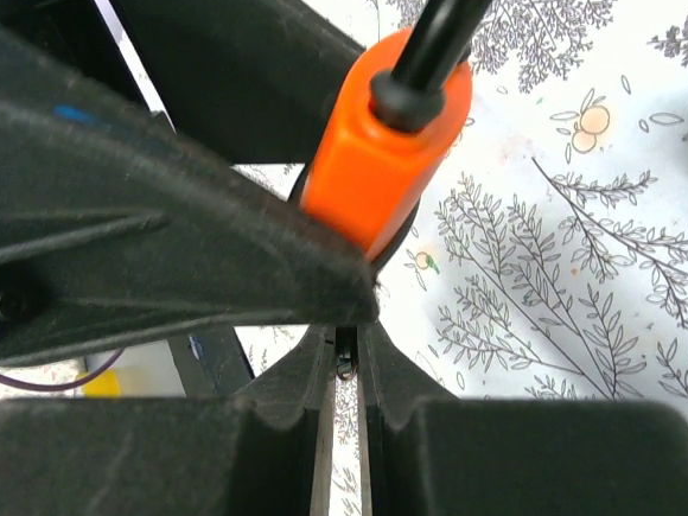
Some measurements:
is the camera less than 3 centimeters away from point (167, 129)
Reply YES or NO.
NO
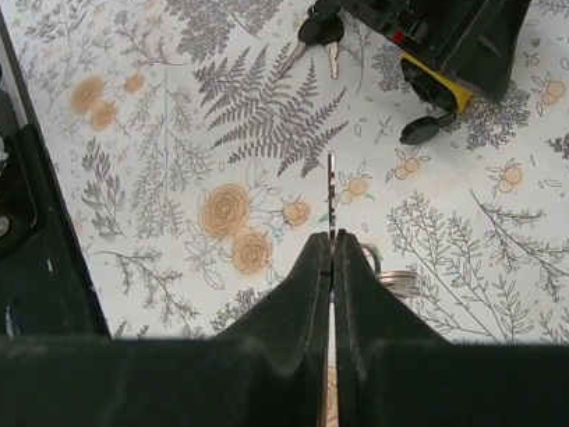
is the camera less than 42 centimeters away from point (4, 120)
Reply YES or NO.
NO
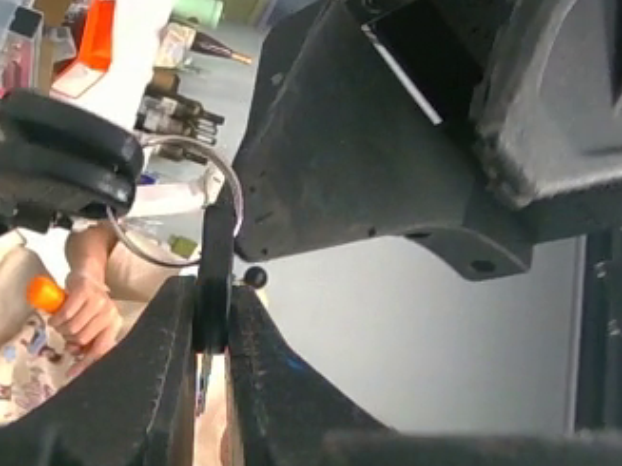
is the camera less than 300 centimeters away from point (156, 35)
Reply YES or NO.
YES
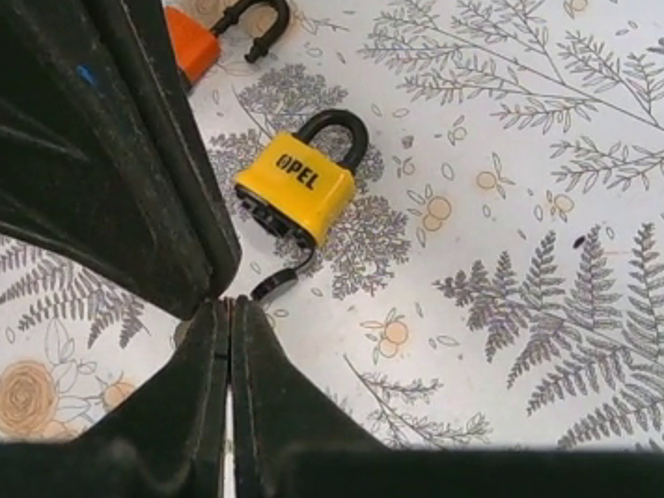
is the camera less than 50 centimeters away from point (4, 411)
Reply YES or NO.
YES
